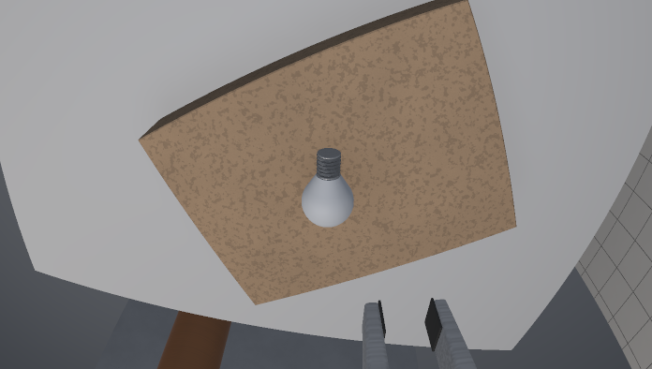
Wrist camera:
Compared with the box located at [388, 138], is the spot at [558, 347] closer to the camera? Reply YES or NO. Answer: NO
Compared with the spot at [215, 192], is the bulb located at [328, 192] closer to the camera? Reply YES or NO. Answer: YES
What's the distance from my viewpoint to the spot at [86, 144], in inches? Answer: 10.6 in, roughly.
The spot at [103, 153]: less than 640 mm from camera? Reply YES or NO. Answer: YES
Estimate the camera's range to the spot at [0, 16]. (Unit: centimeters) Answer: Maybe 20.8 cm.
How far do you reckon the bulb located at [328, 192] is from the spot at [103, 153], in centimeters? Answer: They're about 19.7 cm apart.
